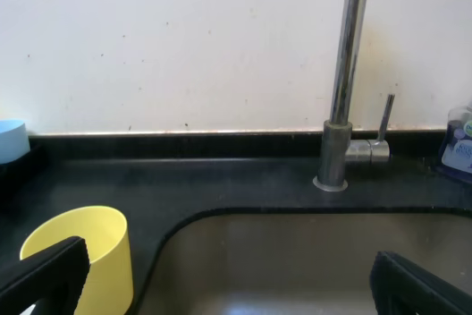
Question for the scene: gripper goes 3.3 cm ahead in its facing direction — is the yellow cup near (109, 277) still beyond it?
Yes.
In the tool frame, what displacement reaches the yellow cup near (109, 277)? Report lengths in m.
Left: 0.093 m; down: 0.110 m; forward: 0.081 m.
